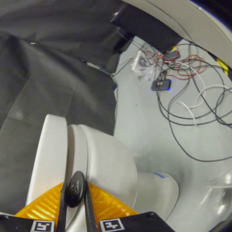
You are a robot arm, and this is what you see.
distance from camera to the black cloth wall at pixel column 39, row 59?
=> Looks like 0.825 meters.
Is the spot at column 185, row 125 or is the grey floor at pixel column 151, row 134 the farther one from the camera?
=> My answer is the grey floor at pixel column 151, row 134.
Find how much deeper the spot at column 110, row 49 is than the spot at column 28, row 77 in this image.
=> My estimate is 0.347 meters.
